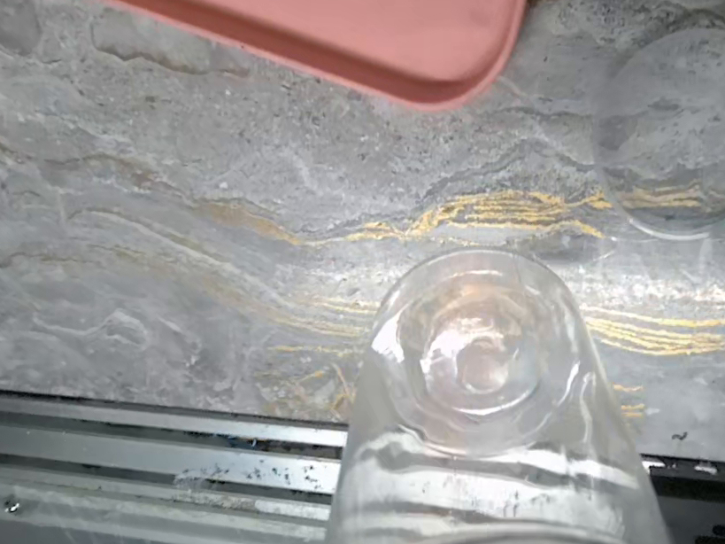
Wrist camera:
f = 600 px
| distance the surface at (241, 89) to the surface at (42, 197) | 12.4 centimetres |
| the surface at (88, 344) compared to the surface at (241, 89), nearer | the surface at (241, 89) |
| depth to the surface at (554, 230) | 22.7 centimetres |
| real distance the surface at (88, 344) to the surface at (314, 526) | 14.8 centimetres |
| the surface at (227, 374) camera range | 32.5 centimetres |
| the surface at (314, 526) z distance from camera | 33.1 centimetres |
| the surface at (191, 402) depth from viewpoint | 34.2 centimetres |
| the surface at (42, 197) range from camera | 33.1 centimetres |
